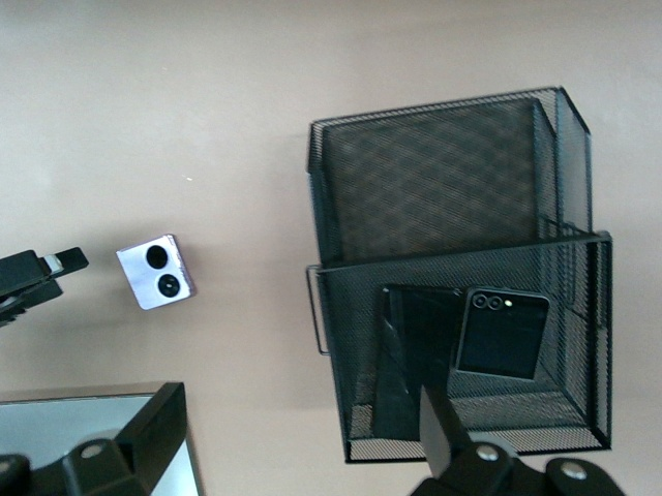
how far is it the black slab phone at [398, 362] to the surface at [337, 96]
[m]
0.303
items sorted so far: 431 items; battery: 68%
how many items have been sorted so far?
431 items have been sorted so far.
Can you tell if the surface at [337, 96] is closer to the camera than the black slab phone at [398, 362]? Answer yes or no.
no
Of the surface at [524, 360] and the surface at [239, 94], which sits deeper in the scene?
surface at [239, 94]
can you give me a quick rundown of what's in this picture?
a black wire mesh organizer sits on a pale surface, with a dark phone leaning inside its front part. to the left there's a small silvery device with two round black circles on it. dark gripper parts poke in from the left and bottom edges, and there's a pale blue panel in the lower left corner.
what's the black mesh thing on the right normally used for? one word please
storage
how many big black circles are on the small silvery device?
there are two big black circles on it.
